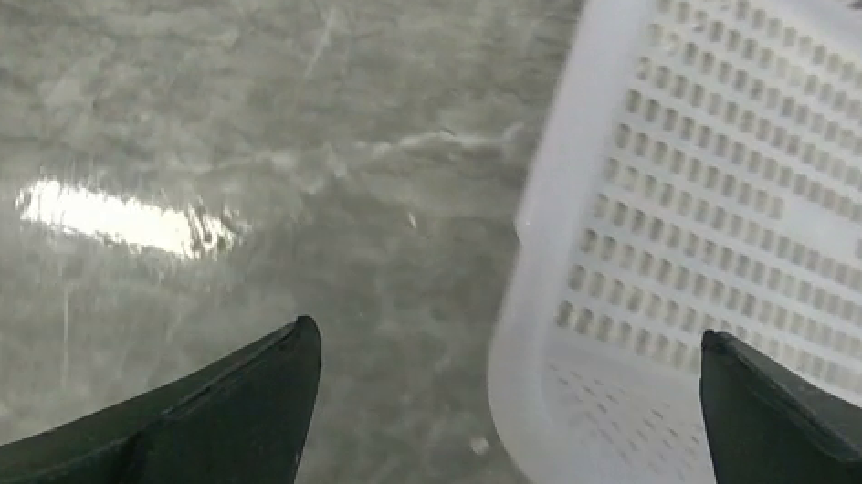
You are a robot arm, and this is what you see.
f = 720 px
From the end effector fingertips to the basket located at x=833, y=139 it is 0.27m.
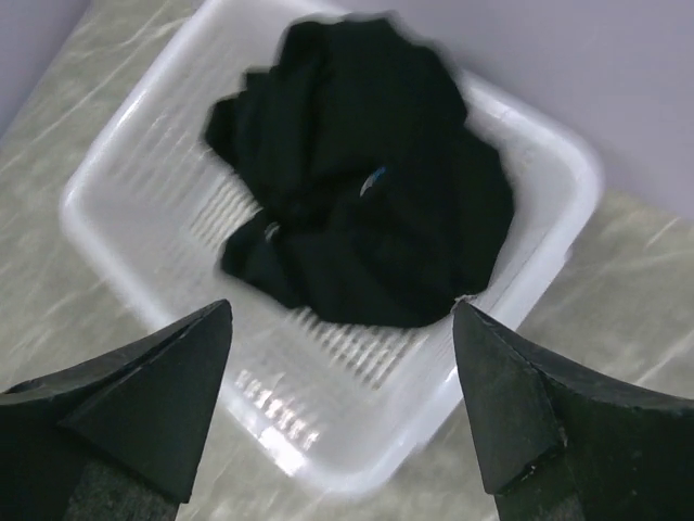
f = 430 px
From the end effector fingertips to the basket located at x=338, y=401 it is 0.21m.
